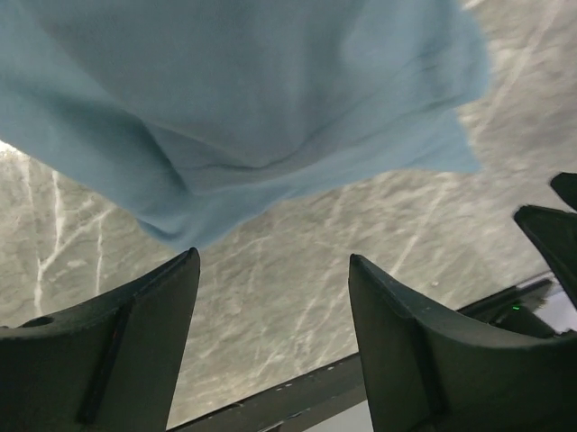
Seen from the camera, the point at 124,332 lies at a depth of 83 mm.
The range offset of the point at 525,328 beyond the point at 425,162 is 246 mm.
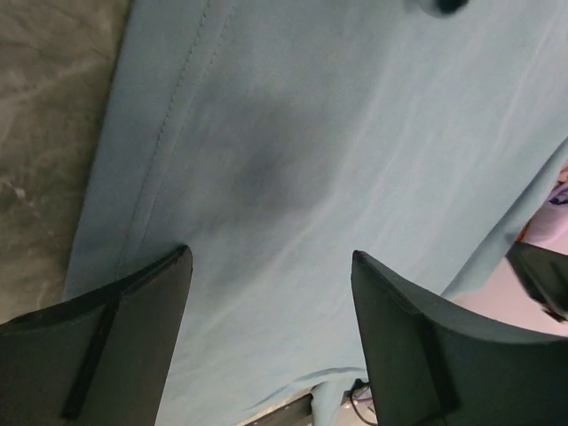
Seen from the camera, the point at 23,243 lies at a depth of 106 mm.
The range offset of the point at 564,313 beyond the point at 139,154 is 240 mm.
